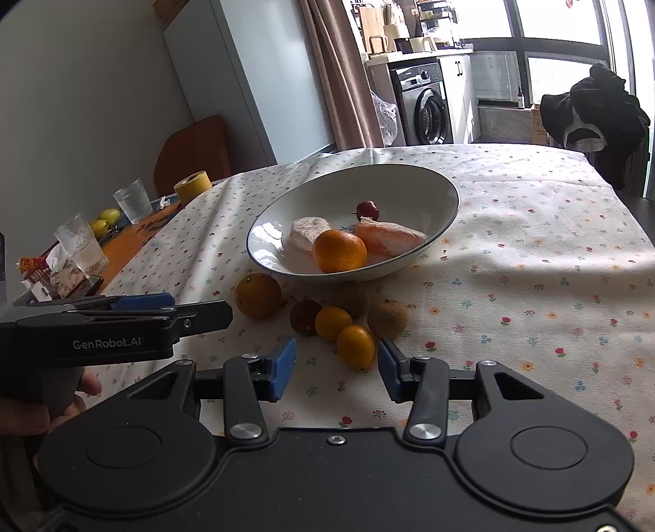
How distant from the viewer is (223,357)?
8.71 inches

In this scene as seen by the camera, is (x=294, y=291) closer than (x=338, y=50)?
Yes

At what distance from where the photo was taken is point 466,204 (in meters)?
0.306

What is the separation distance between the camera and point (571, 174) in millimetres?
300

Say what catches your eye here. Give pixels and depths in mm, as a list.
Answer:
- loose orange (258, 296): 238 mm
- worktop (532, 229): 241 mm
- small red fruit (367, 210): 298 mm
- white bowl (446, 184): 275 mm

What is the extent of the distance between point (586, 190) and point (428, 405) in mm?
366

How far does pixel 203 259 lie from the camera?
34.1cm

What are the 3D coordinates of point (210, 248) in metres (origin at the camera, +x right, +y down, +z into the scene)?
(-0.159, -0.027, 0.362)

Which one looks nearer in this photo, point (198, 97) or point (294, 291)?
point (294, 291)

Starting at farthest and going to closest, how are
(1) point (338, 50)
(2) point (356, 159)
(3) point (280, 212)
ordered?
(1) point (338, 50)
(2) point (356, 159)
(3) point (280, 212)

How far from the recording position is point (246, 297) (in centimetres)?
23.9

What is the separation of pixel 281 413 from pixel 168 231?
1.397 ft

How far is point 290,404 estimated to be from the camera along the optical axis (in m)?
0.177

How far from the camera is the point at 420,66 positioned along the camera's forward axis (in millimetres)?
1488

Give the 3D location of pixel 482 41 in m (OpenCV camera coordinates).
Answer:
(1.257, -1.964, 1.838)

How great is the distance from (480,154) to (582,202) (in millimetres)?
197

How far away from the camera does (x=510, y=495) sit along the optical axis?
0.034 meters

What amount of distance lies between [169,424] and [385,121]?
162.4 cm
